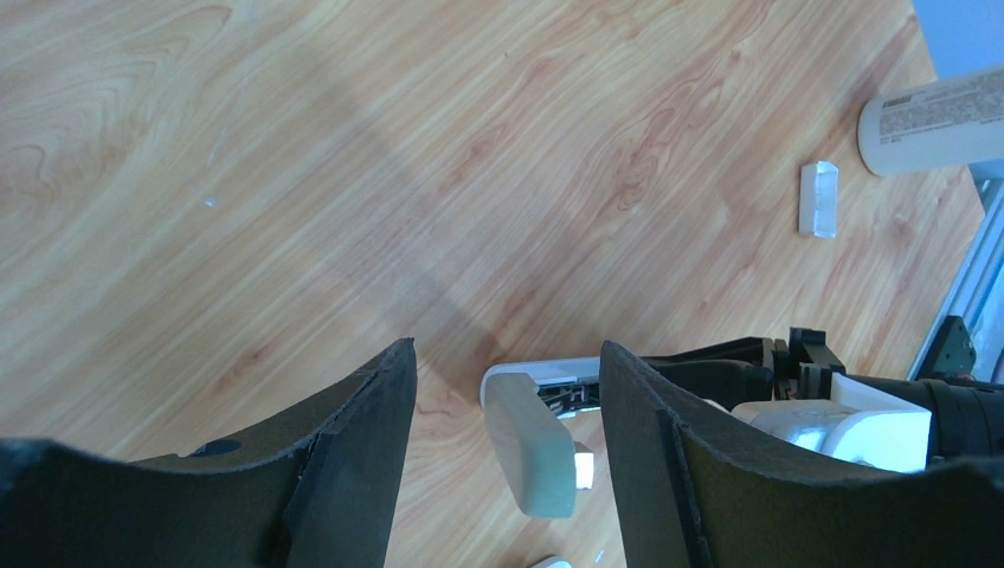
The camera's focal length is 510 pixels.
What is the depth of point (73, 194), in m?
0.187
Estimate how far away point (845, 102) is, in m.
0.438
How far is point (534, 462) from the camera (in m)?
0.153
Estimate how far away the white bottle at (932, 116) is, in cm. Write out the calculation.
Actual size: about 6.6 cm
Opposite edges: (927, 84), (941, 166)
Size in pixels = sqrt((941 - 927)^2 + (166 - 84)^2) = 83 px
Depth = focal length * actual size / size in pixels = 510 * 6.6 / 83 = 40.6 cm
